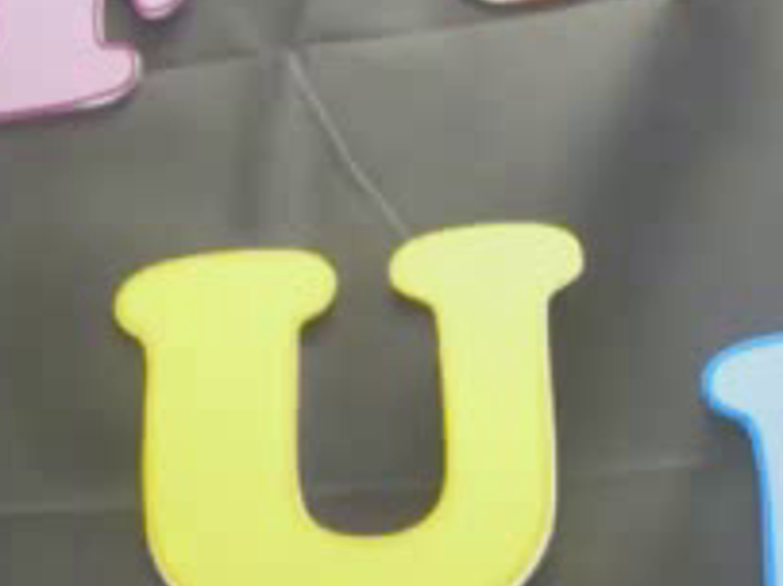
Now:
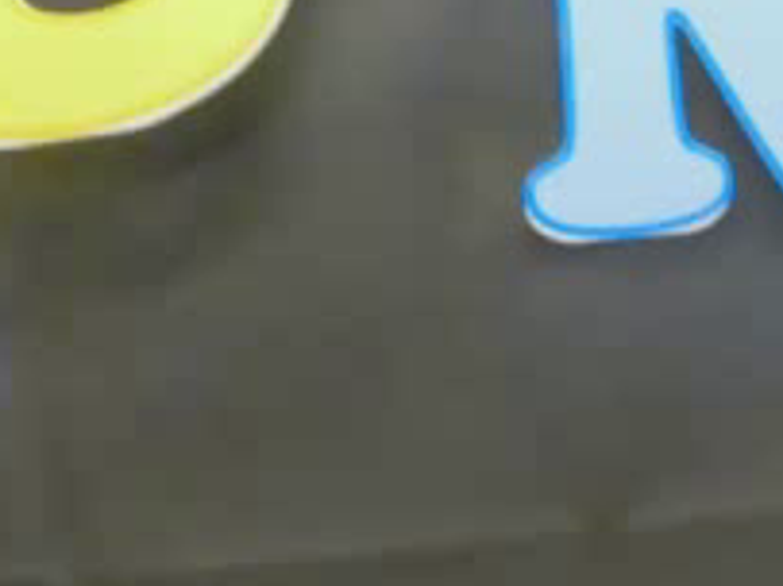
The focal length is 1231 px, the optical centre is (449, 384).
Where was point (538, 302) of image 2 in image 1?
out of view
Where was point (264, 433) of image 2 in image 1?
out of view
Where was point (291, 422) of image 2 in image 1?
out of view
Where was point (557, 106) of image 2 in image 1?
out of view
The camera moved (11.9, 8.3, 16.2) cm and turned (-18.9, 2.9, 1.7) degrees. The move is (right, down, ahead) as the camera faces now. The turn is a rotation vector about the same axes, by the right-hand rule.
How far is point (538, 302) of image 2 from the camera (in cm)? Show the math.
Match in image 1: out of view, so can't triangulate
Depth: about 71.2 cm
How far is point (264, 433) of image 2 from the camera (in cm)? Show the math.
Match in image 1: out of view, so can't triangulate
Depth: about 73.8 cm
